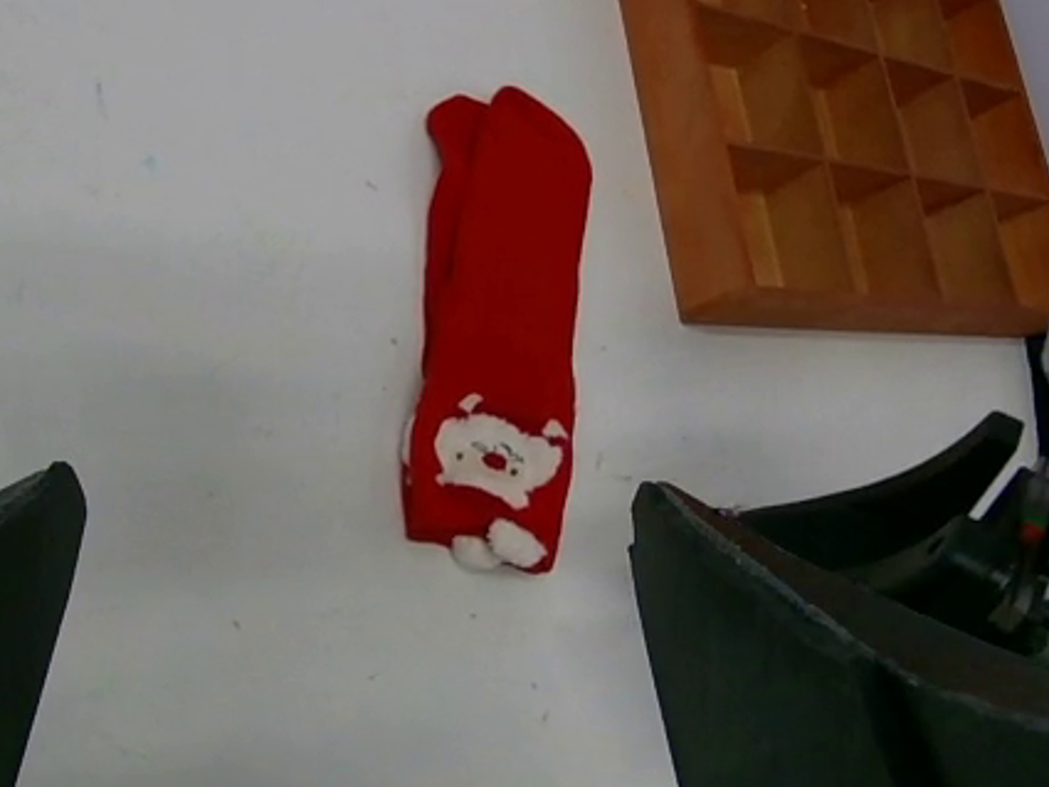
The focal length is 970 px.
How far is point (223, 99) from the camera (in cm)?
42.3
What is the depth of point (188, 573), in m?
0.37
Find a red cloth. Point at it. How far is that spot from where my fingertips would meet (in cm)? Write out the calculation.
Where the fingertips would meet: at (352, 498), depth ≈ 14.9 cm
Red cloth: at (485, 452), depth ≈ 43.1 cm
Forward = object depth − fingertip depth = 43.1 − 14.9 = 28.2 cm
Right of the fingertips ≈ 4.8 cm
Down from the fingertips ≈ 1.3 cm
Distance = √(forward² + right² + down²) = √(28.2² + 4.8² + 1.3²) = 28.6 cm
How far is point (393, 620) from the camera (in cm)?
40.3
